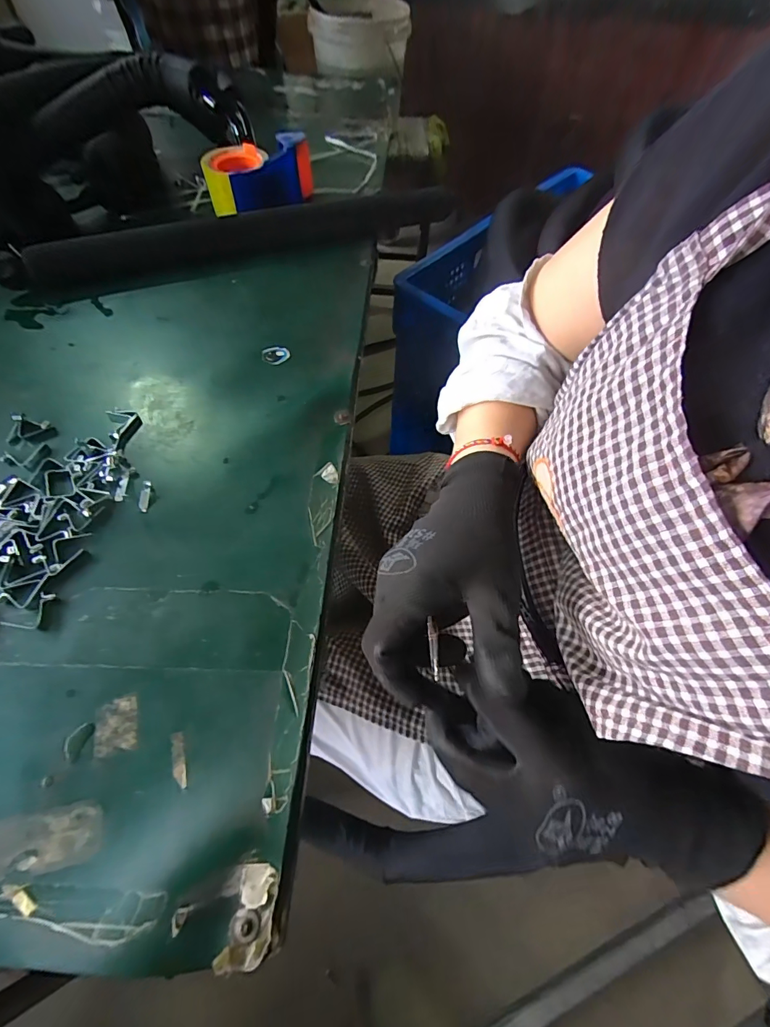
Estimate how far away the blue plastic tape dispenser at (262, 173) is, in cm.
62.1
